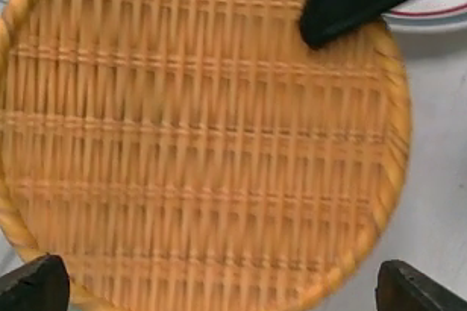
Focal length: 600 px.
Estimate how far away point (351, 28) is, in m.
0.24
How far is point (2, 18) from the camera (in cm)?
23.0
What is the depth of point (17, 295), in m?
0.12
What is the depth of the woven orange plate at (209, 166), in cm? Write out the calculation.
Real size ≈ 14.5 cm
Opposite edges: (25, 259), (298, 34)
Apparent size = √((298 − 25)² + (259 − 34)²) = 354 px
Distance = focal length × real size / apparent size = 600 × 14.5 / 354 = 24.6 cm
